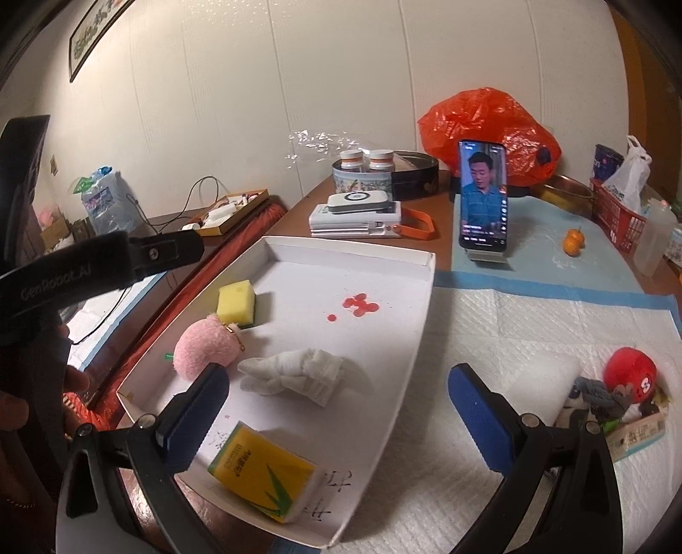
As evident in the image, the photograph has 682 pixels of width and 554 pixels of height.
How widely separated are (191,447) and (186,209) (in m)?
1.282

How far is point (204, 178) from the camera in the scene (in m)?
0.933

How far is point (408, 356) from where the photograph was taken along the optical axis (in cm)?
23.5

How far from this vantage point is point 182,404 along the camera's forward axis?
0.073 meters

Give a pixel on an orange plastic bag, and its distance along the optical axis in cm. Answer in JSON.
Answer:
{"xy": [490, 123], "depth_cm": 38.2}

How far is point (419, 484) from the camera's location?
145 millimetres

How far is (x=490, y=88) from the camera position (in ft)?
1.197

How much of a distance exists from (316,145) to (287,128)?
171mm

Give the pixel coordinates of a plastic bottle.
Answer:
[654, 234]

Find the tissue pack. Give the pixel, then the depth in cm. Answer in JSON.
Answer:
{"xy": [260, 473], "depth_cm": 14.0}

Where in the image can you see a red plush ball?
[631, 374]

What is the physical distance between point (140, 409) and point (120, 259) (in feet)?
0.807

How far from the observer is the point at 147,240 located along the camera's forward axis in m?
0.088

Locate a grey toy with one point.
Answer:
[596,396]

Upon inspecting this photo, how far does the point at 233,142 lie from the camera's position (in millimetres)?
800

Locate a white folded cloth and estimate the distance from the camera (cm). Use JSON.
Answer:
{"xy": [549, 383], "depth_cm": 17.7}

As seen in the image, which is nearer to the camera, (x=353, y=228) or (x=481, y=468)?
(x=481, y=468)

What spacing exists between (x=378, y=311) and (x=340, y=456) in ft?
0.525

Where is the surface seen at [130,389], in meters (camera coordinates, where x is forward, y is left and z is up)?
(0.198, 0.222, -0.108)

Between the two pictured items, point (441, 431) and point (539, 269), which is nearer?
point (441, 431)

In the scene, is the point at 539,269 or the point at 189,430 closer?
the point at 189,430

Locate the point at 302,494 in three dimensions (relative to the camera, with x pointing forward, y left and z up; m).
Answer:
(0.129, 0.023, -0.133)

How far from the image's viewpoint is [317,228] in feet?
1.388
